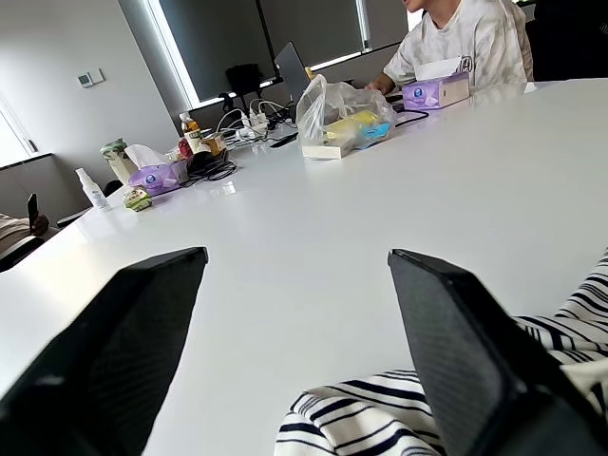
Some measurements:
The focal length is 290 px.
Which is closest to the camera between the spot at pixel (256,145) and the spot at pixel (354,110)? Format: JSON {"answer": "spot at pixel (354,110)"}
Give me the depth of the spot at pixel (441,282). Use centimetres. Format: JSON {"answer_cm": 6.6}
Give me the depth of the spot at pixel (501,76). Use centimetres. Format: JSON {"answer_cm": 86.7}
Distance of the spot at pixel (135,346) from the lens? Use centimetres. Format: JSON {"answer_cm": 6.1}
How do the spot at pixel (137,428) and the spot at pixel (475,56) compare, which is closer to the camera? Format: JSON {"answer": "spot at pixel (137,428)"}
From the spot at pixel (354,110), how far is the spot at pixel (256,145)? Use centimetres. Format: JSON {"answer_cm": 46.7}
